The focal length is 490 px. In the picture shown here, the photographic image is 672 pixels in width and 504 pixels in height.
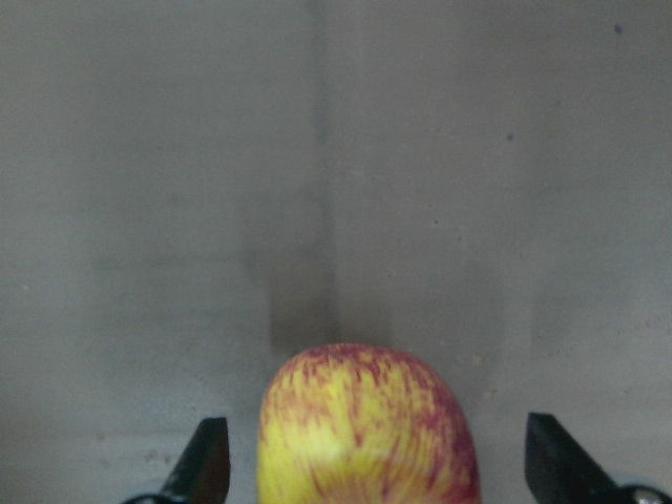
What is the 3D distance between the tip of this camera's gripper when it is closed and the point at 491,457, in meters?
0.051

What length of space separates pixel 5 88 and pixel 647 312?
23.1 cm

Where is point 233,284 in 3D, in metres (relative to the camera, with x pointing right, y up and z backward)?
(-0.036, -0.011, -0.168)

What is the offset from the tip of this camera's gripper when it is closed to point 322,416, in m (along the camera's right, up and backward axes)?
(-0.015, 0.018, 0.042)

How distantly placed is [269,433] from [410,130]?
0.103 metres

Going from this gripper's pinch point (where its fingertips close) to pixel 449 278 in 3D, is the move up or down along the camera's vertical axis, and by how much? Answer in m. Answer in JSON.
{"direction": "up", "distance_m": 0.048}

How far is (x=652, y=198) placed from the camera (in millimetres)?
166

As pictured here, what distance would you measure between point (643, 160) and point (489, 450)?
11.5 centimetres

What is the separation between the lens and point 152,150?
162 millimetres

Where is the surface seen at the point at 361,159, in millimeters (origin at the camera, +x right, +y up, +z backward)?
(8, 31, -163)

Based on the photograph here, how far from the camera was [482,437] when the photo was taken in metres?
0.177

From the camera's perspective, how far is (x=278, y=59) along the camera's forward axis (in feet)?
0.520

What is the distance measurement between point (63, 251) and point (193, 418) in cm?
7.4

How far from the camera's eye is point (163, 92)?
160 mm

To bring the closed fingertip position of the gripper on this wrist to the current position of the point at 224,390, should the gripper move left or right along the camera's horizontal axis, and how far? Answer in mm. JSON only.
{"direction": "left", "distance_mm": 52}

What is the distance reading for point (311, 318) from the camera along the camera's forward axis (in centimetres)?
17.0

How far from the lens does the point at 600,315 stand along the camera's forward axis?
0.171 m

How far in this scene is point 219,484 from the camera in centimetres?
13.7

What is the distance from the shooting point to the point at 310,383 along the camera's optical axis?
0.421 ft

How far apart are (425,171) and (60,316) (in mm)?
136

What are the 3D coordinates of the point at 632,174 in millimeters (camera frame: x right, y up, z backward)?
(99, 26, -165)

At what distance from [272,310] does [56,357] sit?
78mm
